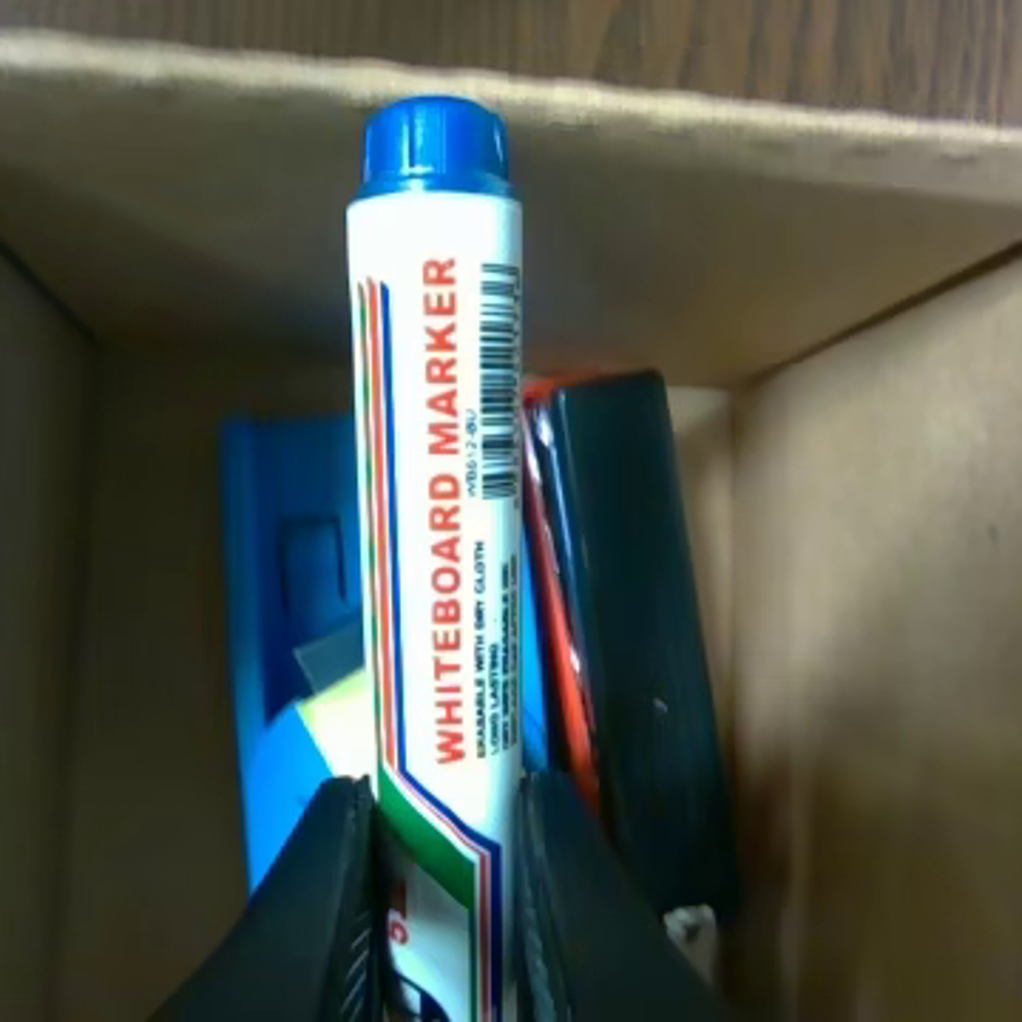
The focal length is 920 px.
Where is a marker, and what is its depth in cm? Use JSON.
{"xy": [435, 211], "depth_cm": 7.2}
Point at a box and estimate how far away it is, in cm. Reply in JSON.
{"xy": [932, 325], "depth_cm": 13.2}
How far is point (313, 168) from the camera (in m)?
0.099
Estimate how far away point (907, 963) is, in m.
0.133
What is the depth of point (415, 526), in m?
0.080
